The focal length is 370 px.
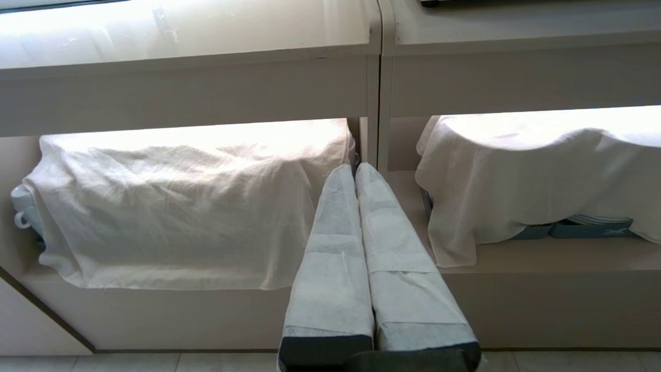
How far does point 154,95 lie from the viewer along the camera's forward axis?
49.4cm

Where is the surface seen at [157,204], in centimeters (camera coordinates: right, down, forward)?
(-37.2, 4.0, 77.9)

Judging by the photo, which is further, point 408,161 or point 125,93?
point 408,161

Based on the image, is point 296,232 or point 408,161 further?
point 408,161

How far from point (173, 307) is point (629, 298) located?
106.3 centimetres

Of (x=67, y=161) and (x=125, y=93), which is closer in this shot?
(x=125, y=93)

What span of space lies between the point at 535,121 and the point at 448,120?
16.3cm

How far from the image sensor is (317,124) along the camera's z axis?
809 mm

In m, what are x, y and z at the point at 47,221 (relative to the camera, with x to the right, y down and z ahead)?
(-0.636, 0.079, 0.805)

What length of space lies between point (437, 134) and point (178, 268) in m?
0.635

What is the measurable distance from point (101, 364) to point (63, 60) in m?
0.967

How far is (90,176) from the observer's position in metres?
0.800

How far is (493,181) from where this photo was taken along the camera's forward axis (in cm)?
72.0

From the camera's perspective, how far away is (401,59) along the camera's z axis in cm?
46.1

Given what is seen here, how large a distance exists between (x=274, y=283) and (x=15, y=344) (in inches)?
33.90

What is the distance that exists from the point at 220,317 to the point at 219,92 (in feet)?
2.090

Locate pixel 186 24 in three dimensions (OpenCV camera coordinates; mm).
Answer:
(-218, -244, 553)

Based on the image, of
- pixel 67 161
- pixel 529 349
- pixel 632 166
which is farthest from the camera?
pixel 529 349

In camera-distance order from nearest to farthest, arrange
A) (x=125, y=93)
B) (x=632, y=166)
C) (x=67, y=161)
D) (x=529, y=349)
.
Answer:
(x=125, y=93) → (x=632, y=166) → (x=67, y=161) → (x=529, y=349)

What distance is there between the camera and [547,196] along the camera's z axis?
0.737 metres

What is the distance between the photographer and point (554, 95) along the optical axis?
49.1 centimetres

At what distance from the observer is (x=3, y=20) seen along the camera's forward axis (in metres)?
0.650

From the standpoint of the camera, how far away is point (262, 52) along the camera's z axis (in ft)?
1.490
